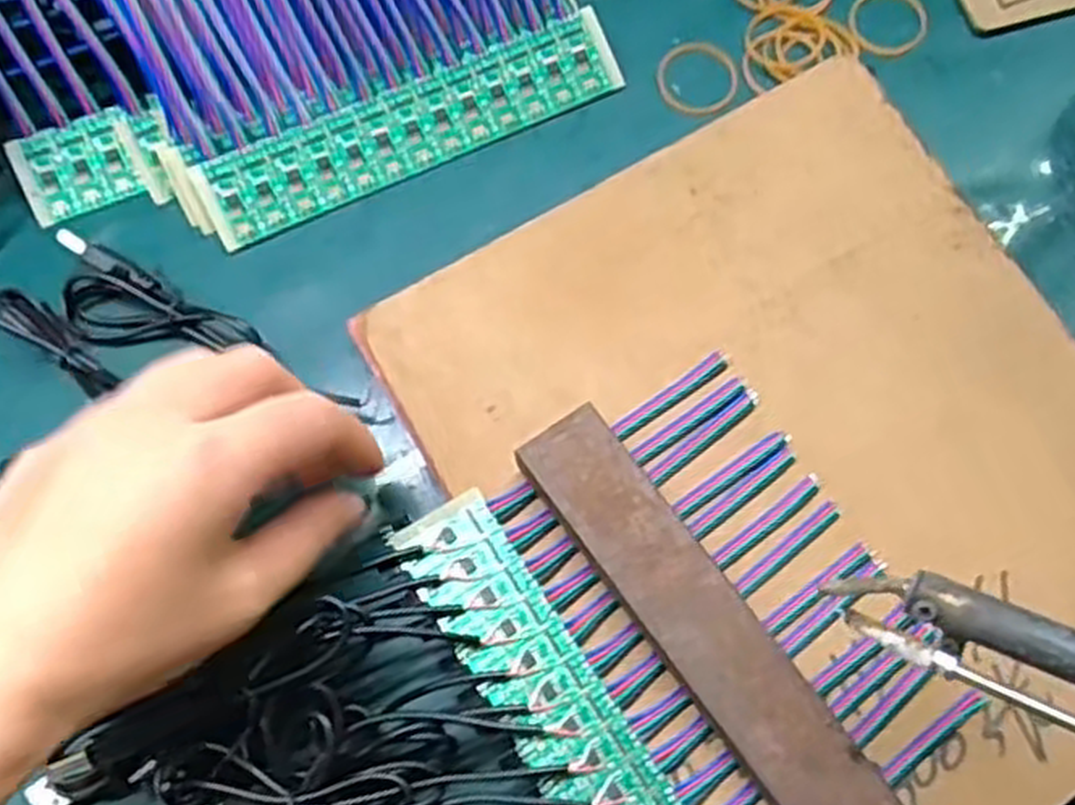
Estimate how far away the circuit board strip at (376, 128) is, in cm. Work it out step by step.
Endpoints: (189, 217), (610, 49)
True size ≈ 17.4 cm
Size in pixels = √((610 − 189)² + (217 − 49)²) = 453 px
Focal length ≈ 990 px
Depth = focal length × true size / size in pixels = 990 × 17.4 / 453 = 38.0 cm
